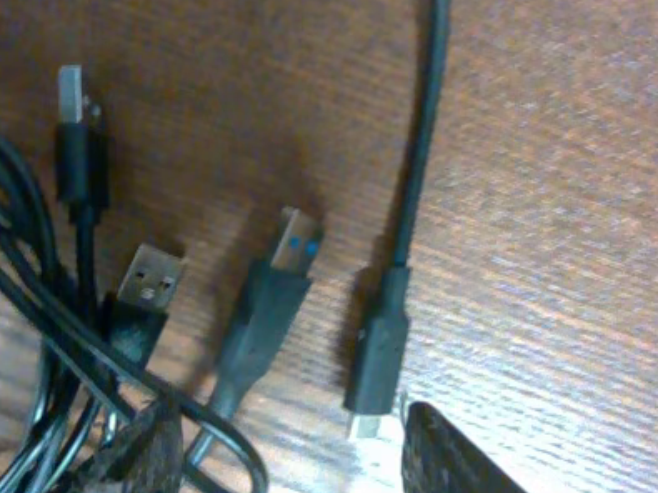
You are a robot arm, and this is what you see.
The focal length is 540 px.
Approaching the blue-tipped plug at column 277, row 287 to sweep it over to the slim plug at column 377, row 355: come at it from the right or left, in camera terms?

Left

If the slim plug at column 377, row 355 is handed over to where the blue-tipped plug at column 277, row 287 sits, which way does it travel in the image, left or right?

Left

